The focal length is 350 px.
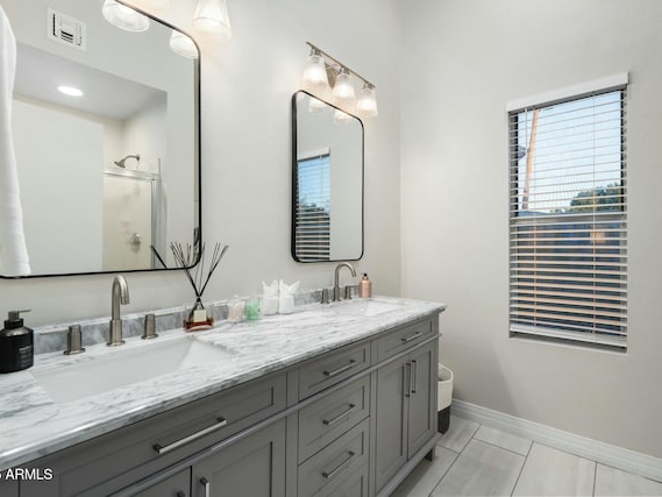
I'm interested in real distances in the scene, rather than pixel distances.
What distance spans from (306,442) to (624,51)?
8.42 ft

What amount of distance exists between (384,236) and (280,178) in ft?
3.50

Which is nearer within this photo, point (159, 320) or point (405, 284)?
point (159, 320)

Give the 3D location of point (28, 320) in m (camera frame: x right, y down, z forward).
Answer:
(-0.94, 0.22, 1.10)

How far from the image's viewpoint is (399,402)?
5.44 feet

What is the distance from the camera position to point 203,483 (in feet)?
2.80

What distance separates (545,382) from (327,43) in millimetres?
2534

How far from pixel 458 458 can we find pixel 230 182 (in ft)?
6.59

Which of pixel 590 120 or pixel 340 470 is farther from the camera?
pixel 590 120

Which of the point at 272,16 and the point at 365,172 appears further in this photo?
the point at 365,172

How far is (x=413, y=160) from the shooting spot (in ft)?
8.92

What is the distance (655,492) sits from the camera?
1723 millimetres

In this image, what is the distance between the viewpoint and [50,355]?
1066 millimetres

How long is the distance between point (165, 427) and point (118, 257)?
737mm

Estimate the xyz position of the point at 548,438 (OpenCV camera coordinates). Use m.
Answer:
(1.36, 1.18, 2.12)

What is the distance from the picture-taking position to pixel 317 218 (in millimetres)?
2076

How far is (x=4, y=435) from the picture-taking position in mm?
628

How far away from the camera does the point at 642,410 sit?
186cm

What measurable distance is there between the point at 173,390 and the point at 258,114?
1.38 m

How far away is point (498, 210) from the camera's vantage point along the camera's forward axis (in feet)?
7.56

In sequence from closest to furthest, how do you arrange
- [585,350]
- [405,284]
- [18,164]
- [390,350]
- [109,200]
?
1. [18,164]
2. [109,200]
3. [390,350]
4. [585,350]
5. [405,284]

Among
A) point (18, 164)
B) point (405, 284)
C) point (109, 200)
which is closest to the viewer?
point (18, 164)

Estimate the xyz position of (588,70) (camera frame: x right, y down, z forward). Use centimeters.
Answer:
(152, -105, 200)
